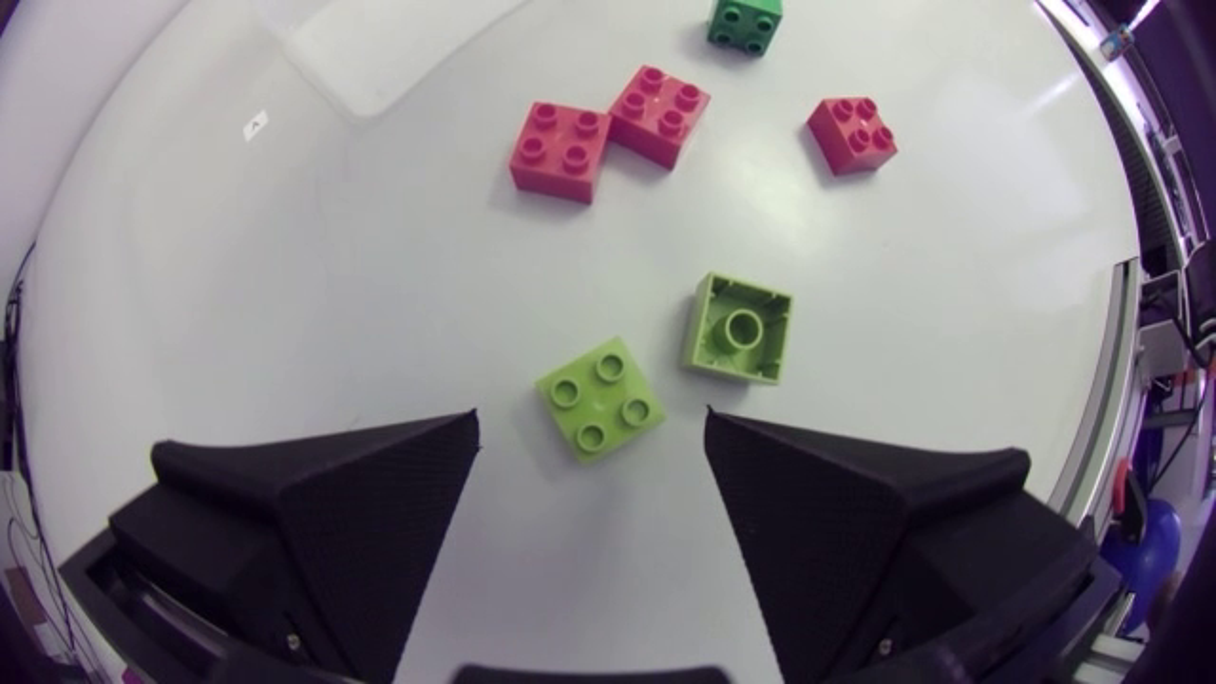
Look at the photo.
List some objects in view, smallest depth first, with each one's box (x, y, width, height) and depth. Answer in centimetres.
1. lime green toy brick: [536, 336, 129, 126], 13.4 cm
2. lime green toy brick: [682, 274, 110, 110], 14.2 cm
3. red toy brick: [509, 103, 101, 100], 14.9 cm
4. red toy brick: [808, 99, 89, 76], 15.1 cm
5. red toy brick: [610, 66, 101, 103], 15.3 cm
6. lime green toy brick: [709, 0, 74, 55], 16.3 cm

